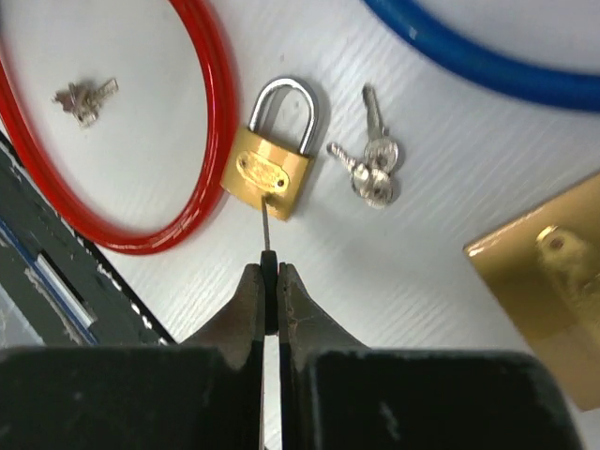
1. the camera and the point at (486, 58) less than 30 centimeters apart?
Yes.
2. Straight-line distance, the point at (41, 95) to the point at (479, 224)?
Looks like 26.7 centimeters.
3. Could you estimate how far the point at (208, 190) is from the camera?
It's about 19.7 centimeters away.
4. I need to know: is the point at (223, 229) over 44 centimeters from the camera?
No.
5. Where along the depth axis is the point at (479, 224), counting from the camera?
I'd estimate 15.3 centimeters.
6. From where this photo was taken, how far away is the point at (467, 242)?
It's 15.6 centimeters away.
